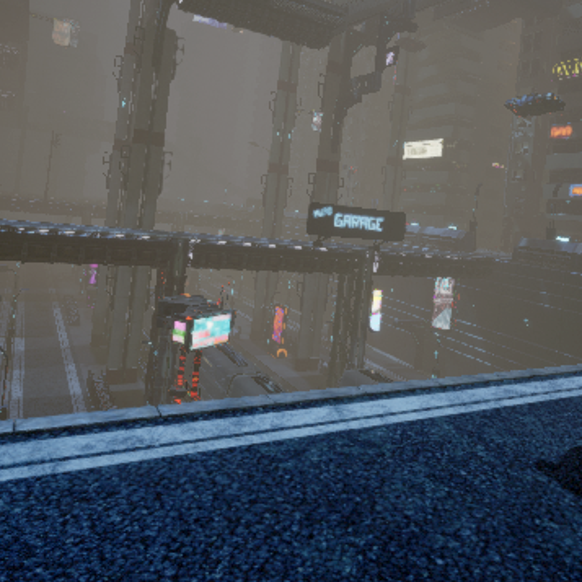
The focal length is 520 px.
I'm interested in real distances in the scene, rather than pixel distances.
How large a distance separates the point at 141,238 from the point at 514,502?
104 ft

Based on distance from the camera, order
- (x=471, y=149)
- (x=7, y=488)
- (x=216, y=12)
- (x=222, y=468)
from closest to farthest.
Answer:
1. (x=7, y=488)
2. (x=222, y=468)
3. (x=216, y=12)
4. (x=471, y=149)

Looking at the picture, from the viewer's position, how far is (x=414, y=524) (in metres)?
4.11

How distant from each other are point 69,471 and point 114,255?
27447 millimetres

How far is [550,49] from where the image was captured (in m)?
50.8

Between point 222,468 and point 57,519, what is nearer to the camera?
point 57,519

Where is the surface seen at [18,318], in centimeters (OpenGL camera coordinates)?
(-2823, -219, -5989)

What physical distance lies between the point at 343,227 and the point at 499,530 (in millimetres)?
30337

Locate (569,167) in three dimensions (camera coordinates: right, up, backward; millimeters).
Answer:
(27026, 11962, -46533)

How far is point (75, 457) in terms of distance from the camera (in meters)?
4.81

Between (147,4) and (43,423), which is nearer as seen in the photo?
(43,423)

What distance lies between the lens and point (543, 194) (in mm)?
49352

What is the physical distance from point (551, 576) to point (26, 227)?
28.7 meters

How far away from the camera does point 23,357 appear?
4716cm

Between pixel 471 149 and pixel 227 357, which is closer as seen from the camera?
pixel 227 357

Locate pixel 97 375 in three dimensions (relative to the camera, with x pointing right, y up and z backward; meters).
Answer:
(-14.70, -6.04, -44.14)

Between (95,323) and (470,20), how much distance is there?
50.6 meters

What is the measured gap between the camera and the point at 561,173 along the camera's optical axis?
156 ft

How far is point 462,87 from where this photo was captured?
207ft

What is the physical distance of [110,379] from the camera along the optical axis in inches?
1655

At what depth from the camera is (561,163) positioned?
4732cm

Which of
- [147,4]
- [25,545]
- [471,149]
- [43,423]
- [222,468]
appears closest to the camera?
[25,545]

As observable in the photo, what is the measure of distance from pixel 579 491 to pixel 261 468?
110 inches
